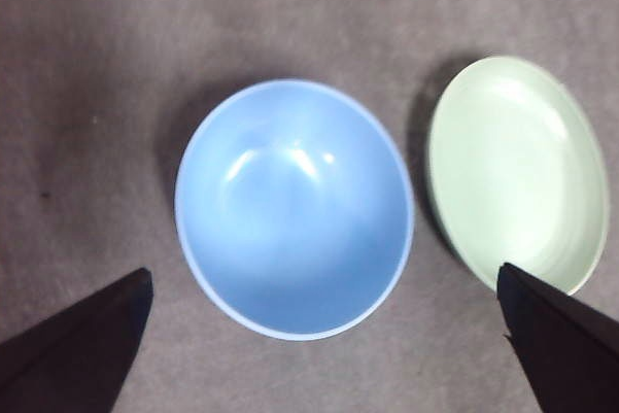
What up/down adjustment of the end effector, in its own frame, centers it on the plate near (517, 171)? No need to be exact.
Down by 7 centimetres.

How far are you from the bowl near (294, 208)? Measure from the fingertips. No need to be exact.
18 centimetres.

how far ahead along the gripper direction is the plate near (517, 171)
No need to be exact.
26 centimetres.

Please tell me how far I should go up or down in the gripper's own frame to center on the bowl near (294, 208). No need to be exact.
Down by 6 centimetres.

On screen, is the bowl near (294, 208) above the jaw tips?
Yes.

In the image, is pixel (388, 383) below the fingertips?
Yes.

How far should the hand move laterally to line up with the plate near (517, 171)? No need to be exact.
Right by 16 centimetres.

